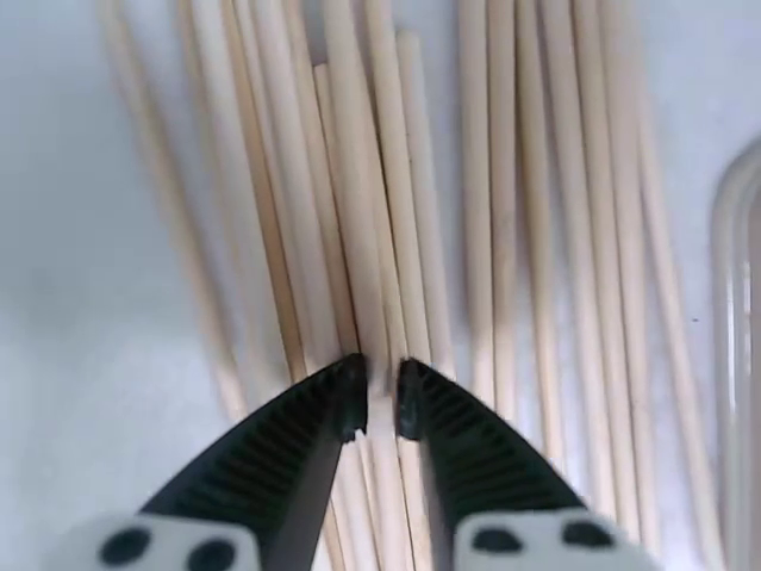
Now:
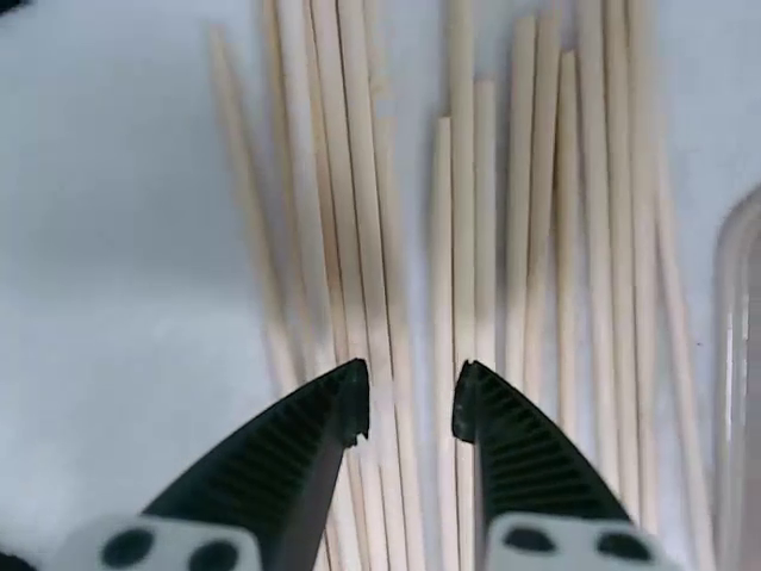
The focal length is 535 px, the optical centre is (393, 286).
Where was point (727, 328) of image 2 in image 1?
[726, 300]
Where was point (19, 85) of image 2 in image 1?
out of view
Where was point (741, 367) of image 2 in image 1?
[744, 343]
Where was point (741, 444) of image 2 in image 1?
[747, 427]
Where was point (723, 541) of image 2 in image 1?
[731, 533]
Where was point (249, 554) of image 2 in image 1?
on the gripper
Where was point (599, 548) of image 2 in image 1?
on the gripper
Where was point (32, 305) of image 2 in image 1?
out of view
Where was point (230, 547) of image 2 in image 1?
on the gripper
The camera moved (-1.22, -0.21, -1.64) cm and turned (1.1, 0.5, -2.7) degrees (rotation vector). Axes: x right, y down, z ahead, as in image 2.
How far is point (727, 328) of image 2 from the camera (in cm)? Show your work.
Match in image 1: (726, 300)
Lens distortion: small
Without the rotation = (726, 300) rotated by (-1.1, -0.5, 2.7) degrees = (719, 326)
Disparity in x = 719 - 727 = -8 px, too small to triangulate
Depth by eye: about 16.5 cm
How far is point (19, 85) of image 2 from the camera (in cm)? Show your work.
Match in image 1: out of view, so can't triangulate
Depth by eye: about 12.0 cm
